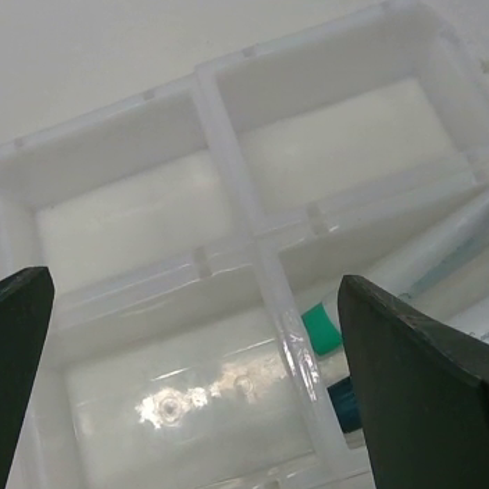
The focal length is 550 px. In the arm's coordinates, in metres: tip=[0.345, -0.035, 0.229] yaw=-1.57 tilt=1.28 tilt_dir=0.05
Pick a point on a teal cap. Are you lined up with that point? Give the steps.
Teal cap: pixel (327, 339)
Going straight down, the gripper lands at: (268, 376)
Error right in the picture ≈ 0.037 m
Error up in the picture ≈ 0.017 m
Picture right, in the arm's axes = (cos(yaw), sin(yaw)) = (cos(-1.57), sin(-1.57)) = (0.001, -1.000)
Picture up, in the arm's axes = (-sin(yaw), cos(yaw)) = (1.000, 0.001)
Move = error right * picture right + error up * picture up = 0.037 * (0.001, -1.000) + 0.017 * (1.000, 0.001) = (0.017, -0.037) m
Target = tip + move = (0.345, -0.035) + (0.017, -0.037) = (0.362, -0.072) m
Length of the move = sqrt(0.017^2 + (-0.037)^2) = 0.041 m
Lined up (within 0.02 m)? 0.041 >= 0.02, so no
